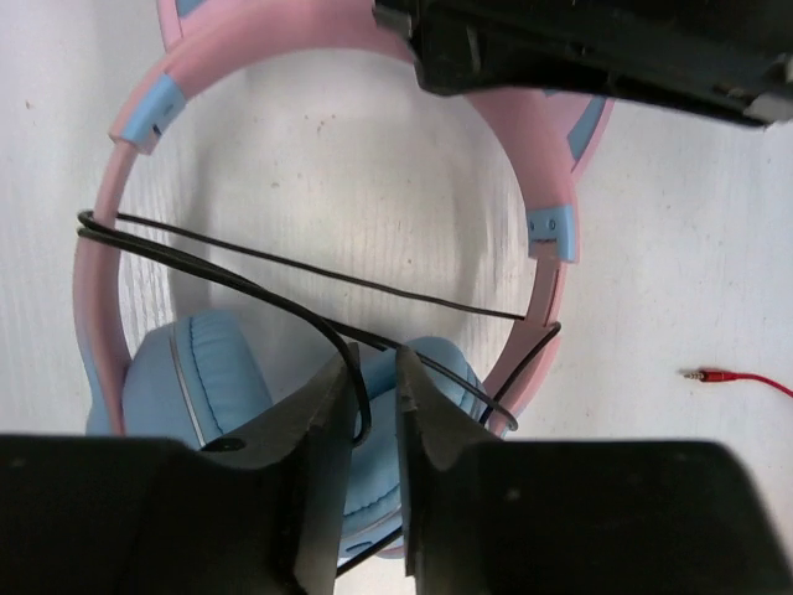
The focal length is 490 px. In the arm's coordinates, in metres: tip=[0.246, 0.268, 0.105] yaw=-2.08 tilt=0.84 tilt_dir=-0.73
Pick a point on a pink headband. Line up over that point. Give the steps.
Pink headband: pixel (224, 36)
Where the gripper would land: (340, 326)
Gap right in the image ≈ -0.043 m
Gap up in the image ≈ 0.098 m
Image right, in the arm's axes = (cos(yaw), sin(yaw)) = (cos(-2.08), sin(-2.08)) = (-0.487, -0.873)
Image up, in the arm's axes = (-sin(yaw), cos(yaw)) = (0.873, -0.487)
Move = gap right * image right + gap up * image up = -0.043 * (-0.487, -0.873) + 0.098 * (0.873, -0.487) = (0.106, -0.010) m
Target = tip + move = (0.246, 0.268) + (0.106, -0.010) = (0.352, 0.258) m
Length of the move = sqrt(0.106^2 + (-0.010)^2) = 0.106 m
Lined up to begin with (within 0.02 m)? 0.106 >= 0.02, so no
